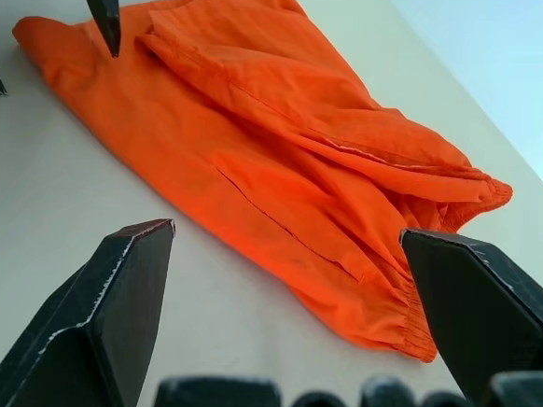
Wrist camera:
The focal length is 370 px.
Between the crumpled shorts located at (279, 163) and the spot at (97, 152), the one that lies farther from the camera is the crumpled shorts located at (279, 163).
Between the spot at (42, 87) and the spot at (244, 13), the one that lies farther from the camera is the spot at (244, 13).
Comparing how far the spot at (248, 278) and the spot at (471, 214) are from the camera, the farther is the spot at (471, 214).
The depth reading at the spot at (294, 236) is 252 mm.
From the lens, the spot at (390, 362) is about 265 mm away.
